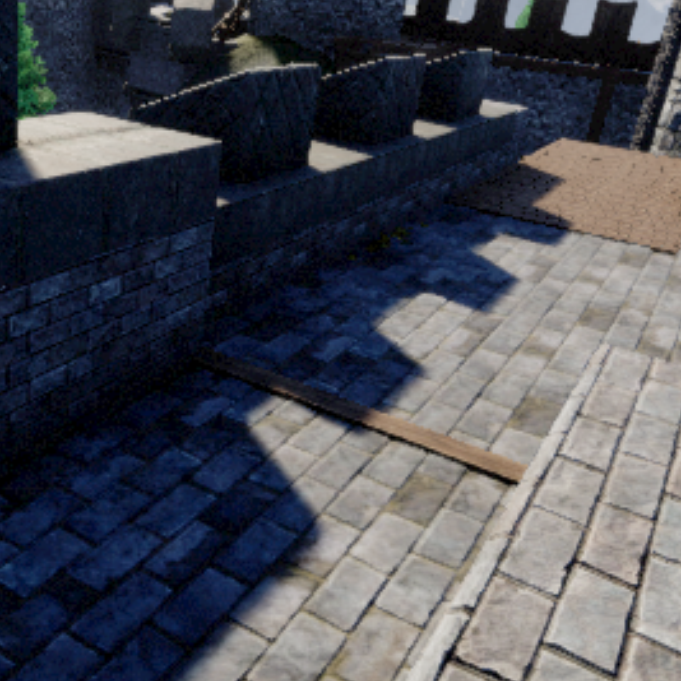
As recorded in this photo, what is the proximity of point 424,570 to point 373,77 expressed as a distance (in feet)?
21.6

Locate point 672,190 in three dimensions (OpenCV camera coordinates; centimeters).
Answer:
(546, -259, 1511)

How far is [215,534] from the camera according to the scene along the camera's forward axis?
14.4ft

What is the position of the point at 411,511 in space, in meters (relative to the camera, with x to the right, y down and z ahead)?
(0.37, 0.99, 4.95)

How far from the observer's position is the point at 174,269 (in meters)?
5.51

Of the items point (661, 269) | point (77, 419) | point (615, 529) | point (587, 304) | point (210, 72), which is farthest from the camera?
point (210, 72)

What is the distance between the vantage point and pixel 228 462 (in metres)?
5.03

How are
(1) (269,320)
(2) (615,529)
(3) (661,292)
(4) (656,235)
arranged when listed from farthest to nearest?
1. (4) (656,235)
2. (3) (661,292)
3. (1) (269,320)
4. (2) (615,529)

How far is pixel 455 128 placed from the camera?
11.8 m

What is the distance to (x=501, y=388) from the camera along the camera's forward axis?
665 cm

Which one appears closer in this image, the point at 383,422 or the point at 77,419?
the point at 77,419

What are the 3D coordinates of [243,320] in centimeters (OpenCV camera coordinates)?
(-89, -19, 712)

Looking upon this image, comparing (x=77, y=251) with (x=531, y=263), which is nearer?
(x=77, y=251)

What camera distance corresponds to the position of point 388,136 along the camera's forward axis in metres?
10.2

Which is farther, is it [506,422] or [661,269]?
[661,269]

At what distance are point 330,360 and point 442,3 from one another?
87.2ft

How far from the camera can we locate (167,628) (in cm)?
369

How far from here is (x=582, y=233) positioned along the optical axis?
38.0 ft

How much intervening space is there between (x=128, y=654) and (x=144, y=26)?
94.8ft

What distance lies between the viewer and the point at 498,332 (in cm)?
774

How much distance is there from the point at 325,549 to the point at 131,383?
1.86 metres

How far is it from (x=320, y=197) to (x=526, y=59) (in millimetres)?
22670

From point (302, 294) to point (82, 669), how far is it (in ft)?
16.3
